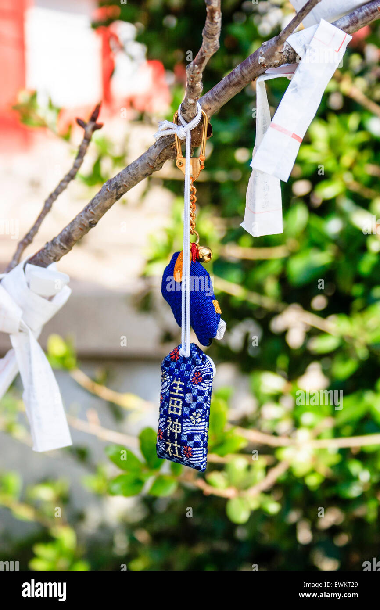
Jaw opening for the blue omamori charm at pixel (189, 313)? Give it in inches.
0.7
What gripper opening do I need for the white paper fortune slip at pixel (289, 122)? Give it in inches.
0.7
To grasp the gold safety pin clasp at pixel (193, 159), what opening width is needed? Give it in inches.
0.4
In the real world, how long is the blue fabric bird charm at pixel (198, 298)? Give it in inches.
1.4
